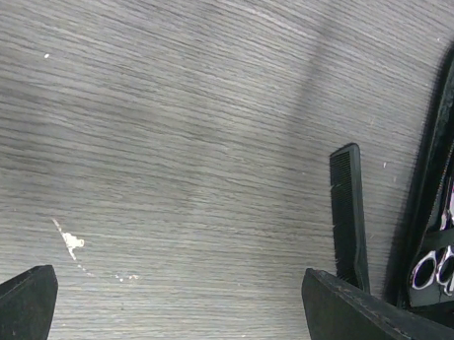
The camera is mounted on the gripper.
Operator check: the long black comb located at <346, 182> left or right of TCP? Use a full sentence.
Aligning the TCP with the long black comb located at <346, 182> requires a shift to the right.

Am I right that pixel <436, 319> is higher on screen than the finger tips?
No.

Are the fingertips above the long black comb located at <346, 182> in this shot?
No.

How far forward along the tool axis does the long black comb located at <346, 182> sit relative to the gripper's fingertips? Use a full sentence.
Along the tool axis, the long black comb located at <346, 182> sits beyond the tool tip by 10.3 cm.

